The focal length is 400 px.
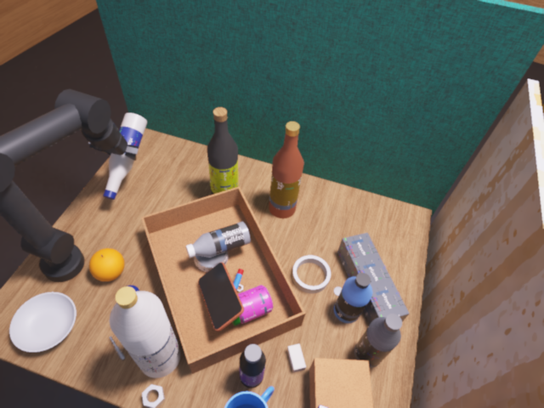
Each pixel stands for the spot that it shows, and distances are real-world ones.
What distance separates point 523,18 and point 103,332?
3.402ft

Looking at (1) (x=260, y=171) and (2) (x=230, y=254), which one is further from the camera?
(1) (x=260, y=171)

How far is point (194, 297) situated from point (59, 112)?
19.15 inches

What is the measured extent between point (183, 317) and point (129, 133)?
0.495 m

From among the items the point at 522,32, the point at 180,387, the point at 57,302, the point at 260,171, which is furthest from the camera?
the point at 260,171

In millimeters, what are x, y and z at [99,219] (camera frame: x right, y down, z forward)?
(-456, 42, 1059)

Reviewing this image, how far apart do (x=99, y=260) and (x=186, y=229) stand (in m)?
0.228

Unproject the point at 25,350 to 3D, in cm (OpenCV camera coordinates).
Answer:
(-50.7, 30.1, 81.9)

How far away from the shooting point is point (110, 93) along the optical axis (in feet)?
8.278

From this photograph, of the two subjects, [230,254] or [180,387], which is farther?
[230,254]

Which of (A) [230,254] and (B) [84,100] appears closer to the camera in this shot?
(B) [84,100]

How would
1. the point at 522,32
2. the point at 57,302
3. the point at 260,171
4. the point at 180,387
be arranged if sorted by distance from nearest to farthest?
the point at 522,32, the point at 180,387, the point at 57,302, the point at 260,171

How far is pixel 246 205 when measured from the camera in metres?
1.032

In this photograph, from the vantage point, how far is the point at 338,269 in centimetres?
100.9

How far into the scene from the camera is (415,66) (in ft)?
2.749

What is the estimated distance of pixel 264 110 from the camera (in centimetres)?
106.0

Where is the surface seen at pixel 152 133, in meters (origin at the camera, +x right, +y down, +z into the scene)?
(-0.379, -0.225, 1.266)

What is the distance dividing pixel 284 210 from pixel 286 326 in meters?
0.315

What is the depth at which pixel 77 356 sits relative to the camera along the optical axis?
0.848 meters

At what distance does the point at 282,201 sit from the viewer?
1.034m

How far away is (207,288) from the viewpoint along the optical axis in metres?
0.918

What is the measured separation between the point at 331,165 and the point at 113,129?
579 mm

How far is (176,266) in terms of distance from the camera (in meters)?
0.985
